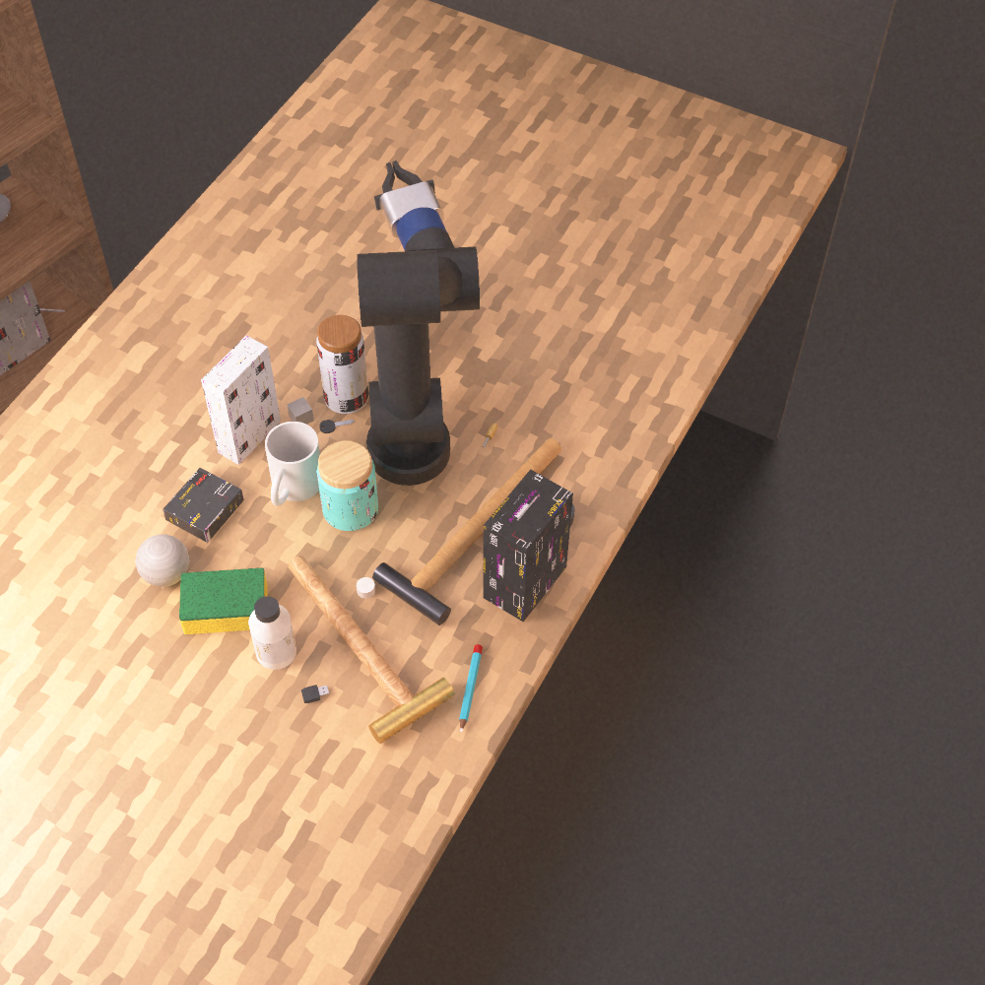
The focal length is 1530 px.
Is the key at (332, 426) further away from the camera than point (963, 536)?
No.

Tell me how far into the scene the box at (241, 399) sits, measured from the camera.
About 2.02 metres.

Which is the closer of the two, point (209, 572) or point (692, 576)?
Point (209, 572).

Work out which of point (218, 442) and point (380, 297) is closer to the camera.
Point (380, 297).

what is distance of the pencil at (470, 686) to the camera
About 1.90 metres.

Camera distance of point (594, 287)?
About 2.29 metres.

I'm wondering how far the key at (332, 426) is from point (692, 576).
About 1.03 metres.

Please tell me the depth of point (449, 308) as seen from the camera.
About 2.09 metres.

